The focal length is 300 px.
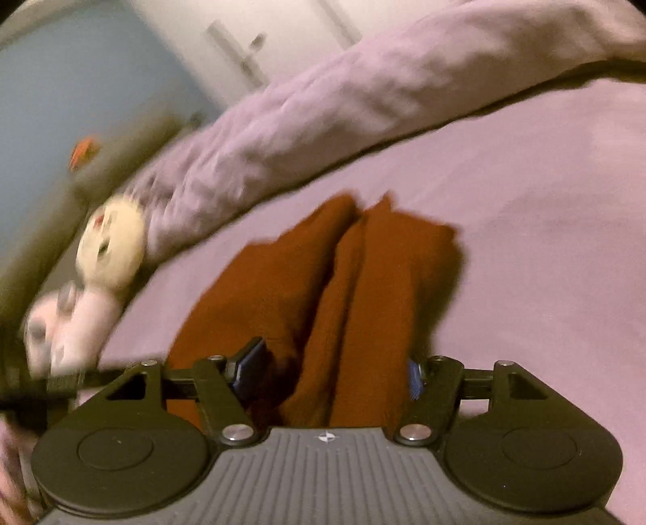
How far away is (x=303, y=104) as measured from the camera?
40.4cm

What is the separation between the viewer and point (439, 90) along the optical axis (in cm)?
30.7

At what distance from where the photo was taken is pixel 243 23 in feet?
5.04

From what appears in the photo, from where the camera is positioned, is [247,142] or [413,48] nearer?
[413,48]

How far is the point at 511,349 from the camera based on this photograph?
0.13 m

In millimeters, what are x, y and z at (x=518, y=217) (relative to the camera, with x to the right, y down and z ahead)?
(137, -40, 183)

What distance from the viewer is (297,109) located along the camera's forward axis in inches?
16.09

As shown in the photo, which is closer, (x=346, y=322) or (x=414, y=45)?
(x=346, y=322)

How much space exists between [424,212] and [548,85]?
0.27m

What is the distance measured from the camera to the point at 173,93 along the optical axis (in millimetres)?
1770

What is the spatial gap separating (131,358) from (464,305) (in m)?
0.53

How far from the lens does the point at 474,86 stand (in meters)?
0.29

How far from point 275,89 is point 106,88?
1.69 metres

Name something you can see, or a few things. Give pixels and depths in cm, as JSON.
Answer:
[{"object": "cream plush toy", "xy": [110, 246], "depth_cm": 63.4}]

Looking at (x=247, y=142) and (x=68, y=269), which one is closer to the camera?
(x=247, y=142)

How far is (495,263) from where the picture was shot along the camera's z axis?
0.17 metres

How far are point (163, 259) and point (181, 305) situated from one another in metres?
0.31

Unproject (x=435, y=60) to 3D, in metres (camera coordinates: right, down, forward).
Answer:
(0.134, -0.264, 0.287)
